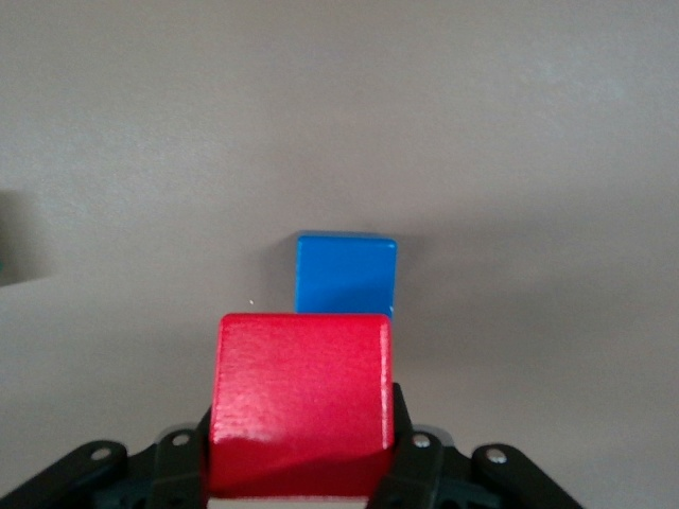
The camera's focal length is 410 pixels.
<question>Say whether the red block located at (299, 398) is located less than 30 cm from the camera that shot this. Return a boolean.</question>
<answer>true</answer>
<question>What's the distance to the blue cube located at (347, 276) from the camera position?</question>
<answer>21 cm</answer>
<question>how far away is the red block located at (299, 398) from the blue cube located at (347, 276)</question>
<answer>10 cm</answer>
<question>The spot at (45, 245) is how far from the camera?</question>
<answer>24 cm</answer>
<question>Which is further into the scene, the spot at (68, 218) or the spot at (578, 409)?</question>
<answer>the spot at (578, 409)</answer>
